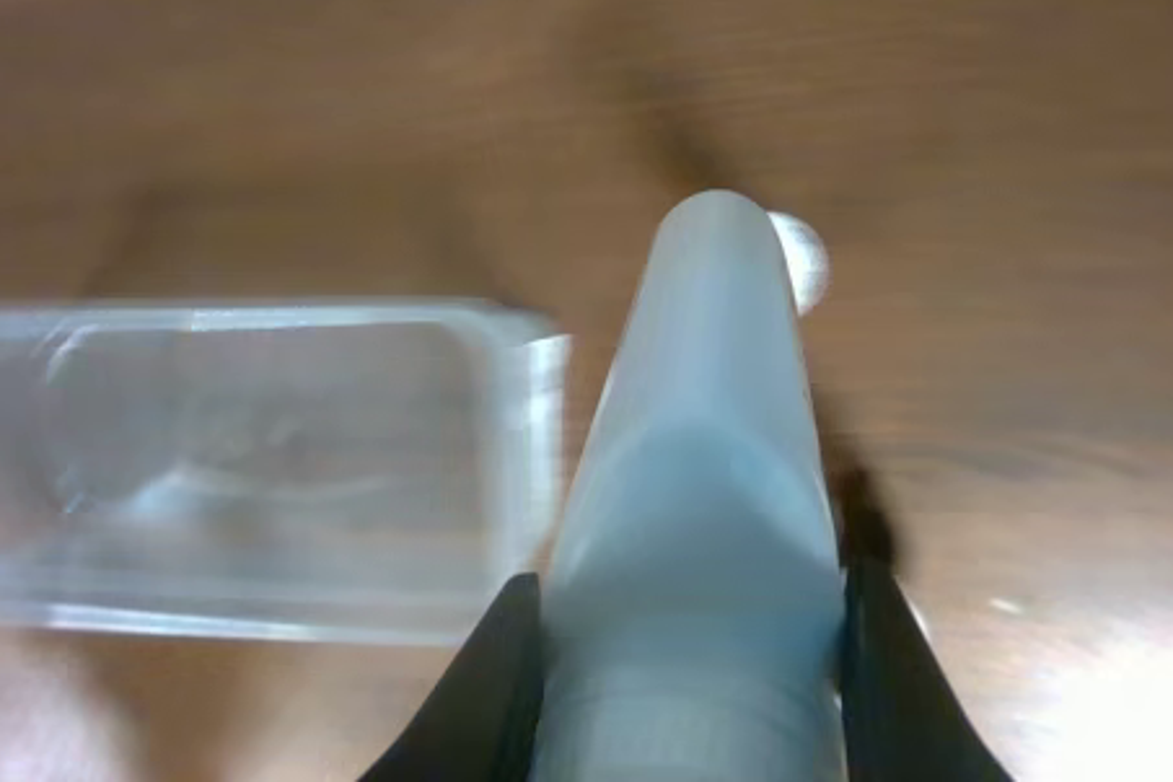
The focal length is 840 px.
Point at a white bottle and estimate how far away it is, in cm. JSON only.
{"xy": [690, 589], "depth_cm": 8.0}
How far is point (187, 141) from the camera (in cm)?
44.2
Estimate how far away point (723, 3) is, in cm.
38.5
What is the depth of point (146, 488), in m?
0.46
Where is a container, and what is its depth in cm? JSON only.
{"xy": [247, 469], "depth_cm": 44.7}
